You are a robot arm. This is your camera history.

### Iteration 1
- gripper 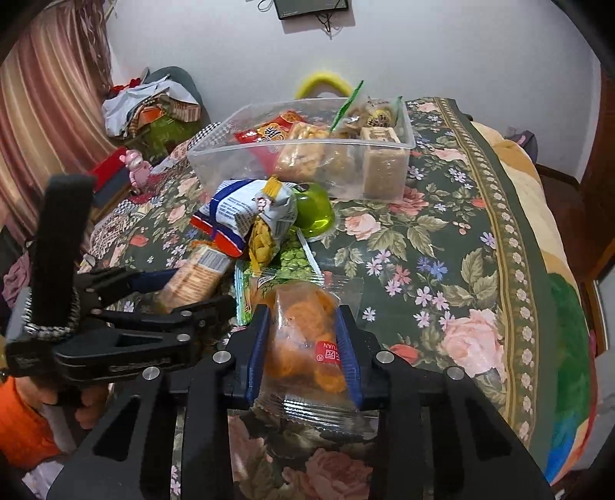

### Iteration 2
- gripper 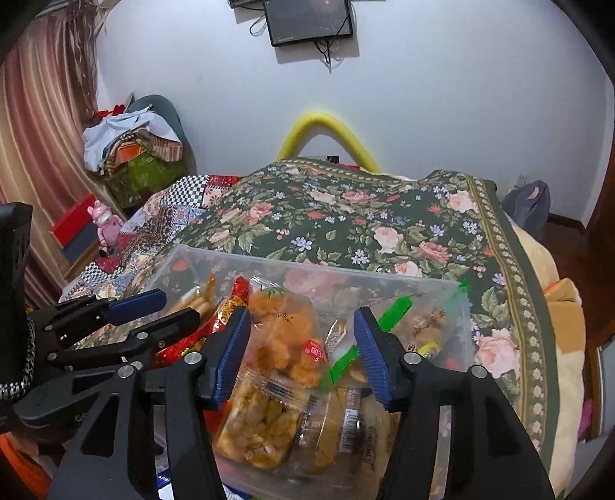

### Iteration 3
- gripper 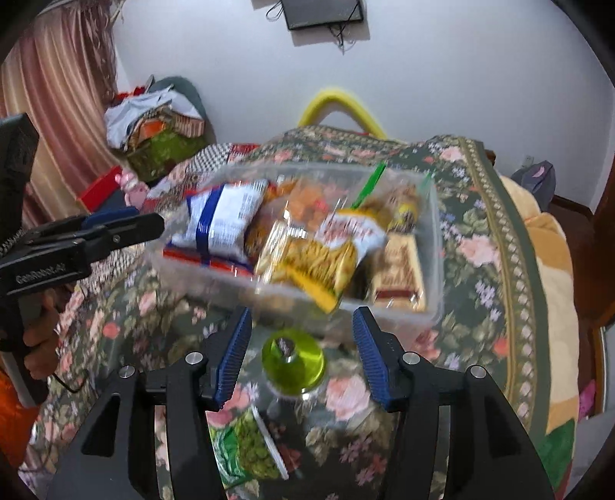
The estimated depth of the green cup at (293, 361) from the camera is 15 centimeters.
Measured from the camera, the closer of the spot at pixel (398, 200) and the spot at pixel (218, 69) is the spot at pixel (398, 200).
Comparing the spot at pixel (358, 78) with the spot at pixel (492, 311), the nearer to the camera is the spot at pixel (492, 311).
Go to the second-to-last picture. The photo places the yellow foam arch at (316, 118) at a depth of 109 centimeters.
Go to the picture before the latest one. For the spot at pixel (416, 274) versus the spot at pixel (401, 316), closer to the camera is the spot at pixel (401, 316).
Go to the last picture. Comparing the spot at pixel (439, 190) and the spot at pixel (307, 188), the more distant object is the spot at pixel (439, 190).
